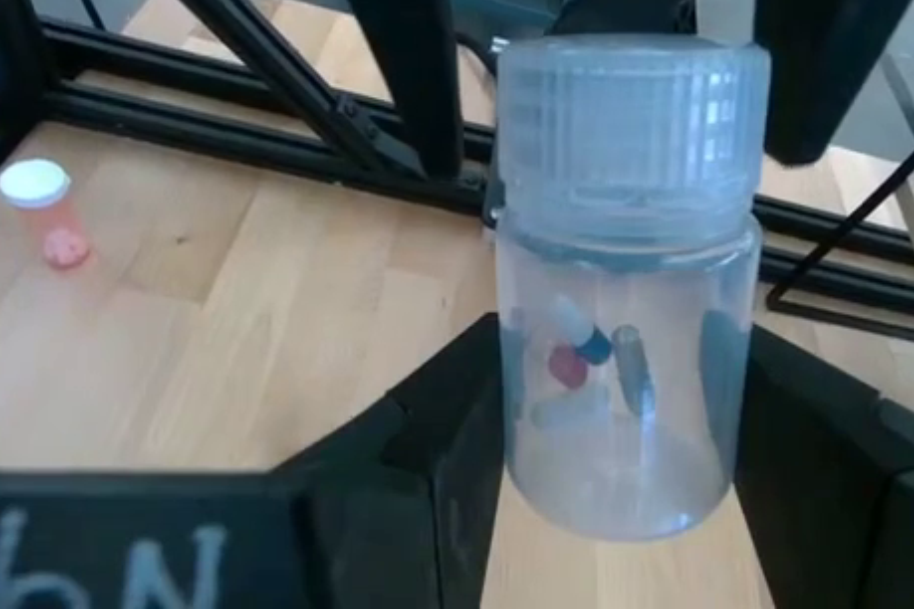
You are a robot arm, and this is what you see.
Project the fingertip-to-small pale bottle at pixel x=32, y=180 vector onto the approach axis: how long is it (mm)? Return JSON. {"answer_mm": 210}
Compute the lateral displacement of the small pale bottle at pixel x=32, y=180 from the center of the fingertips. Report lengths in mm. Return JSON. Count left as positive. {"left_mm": 265}
